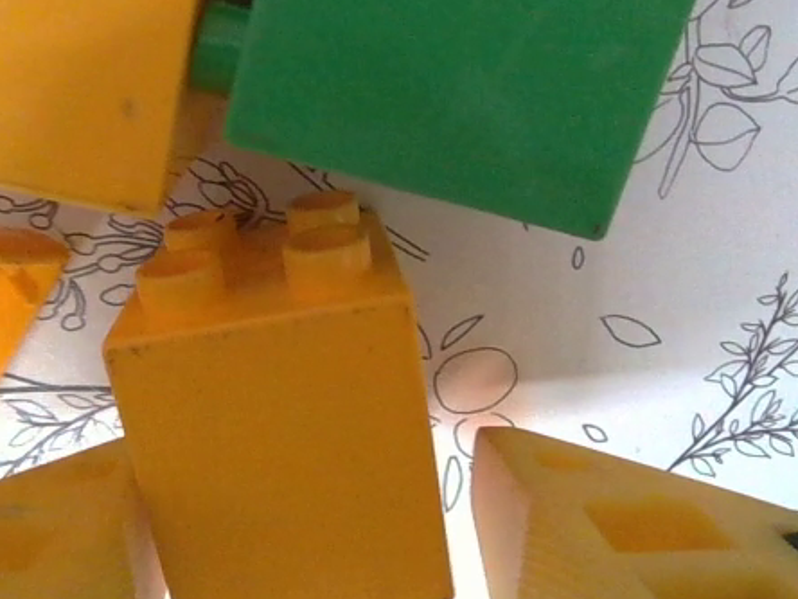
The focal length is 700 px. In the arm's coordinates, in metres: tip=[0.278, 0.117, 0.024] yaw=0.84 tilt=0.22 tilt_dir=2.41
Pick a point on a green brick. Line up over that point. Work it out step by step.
Green brick: at (457, 2)
Where the gripper would land: (326, 464)
Offset right in the image ≈ 0.012 m
Offset up in the image ≈ 0.058 m
Image right, in the arm's axes = (cos(yaw), sin(yaw)) = (cos(0.84), sin(0.84)) = (0.667, 0.745)
Image up, in the arm's axes = (-sin(yaw), cos(yaw)) = (-0.745, 0.667)
Move = offset right × image right + offset up × image up = 0.012 × (0.667, 0.745) + 0.058 × (-0.745, 0.667) = (-0.035, 0.048) m
Goal = tip + move = (0.278, 0.117) + (-0.035, 0.048) = (0.243, 0.165) m
Length of the move = √((-0.035)² + 0.048²) = 0.059 m
Lined up already (within 0.02 m)? 0.059 ≥ 0.02, so no
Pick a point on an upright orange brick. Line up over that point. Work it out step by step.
Upright orange brick: at (279, 434)
Where the gripper would land: (326, 464)
Offset right in the image ≈ -0.005 m
Offset up in the image ≈ 0.016 m
Image right, in the arm's axes = (cos(yaw), sin(yaw)) = (cos(0.84), sin(0.84)) = (0.667, 0.745)
Image up, in the arm's axes = (-sin(yaw), cos(yaw)) = (-0.745, 0.667)
Move = offset right × image right + offset up × image up = -0.005 × (0.667, 0.745) + 0.016 × (-0.745, 0.667) = (-0.015, 0.007) m
Goal = tip + move = (0.278, 0.117) + (-0.015, 0.007) = (0.263, 0.124) m
Length of the move = √((-0.015)² + 0.007²) = 0.017 m
Lined up already (within 0.02 m)? 0.017 < 0.02, so yes
